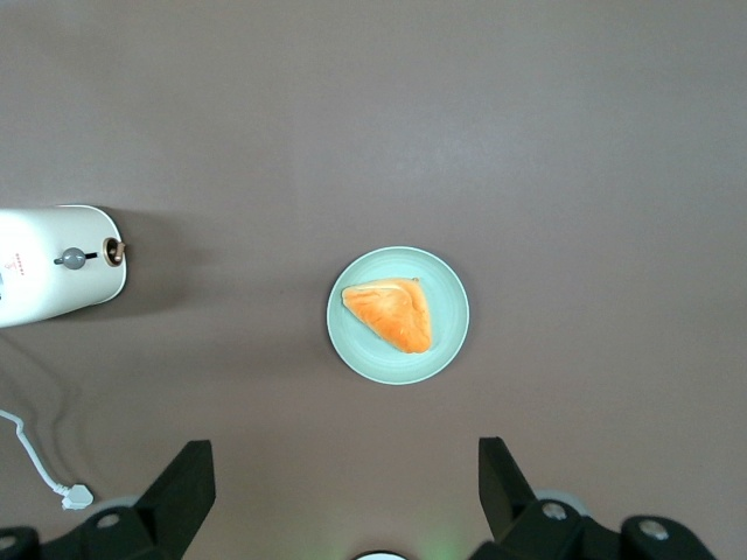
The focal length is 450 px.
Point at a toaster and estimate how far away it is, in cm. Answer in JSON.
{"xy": [47, 274], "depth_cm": 48.1}
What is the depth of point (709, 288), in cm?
65.5
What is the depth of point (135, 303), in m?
0.643
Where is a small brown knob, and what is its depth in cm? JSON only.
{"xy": [113, 251], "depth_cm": 59.0}
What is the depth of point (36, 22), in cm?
58.2
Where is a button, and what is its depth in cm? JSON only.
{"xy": [72, 258], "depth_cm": 48.9}
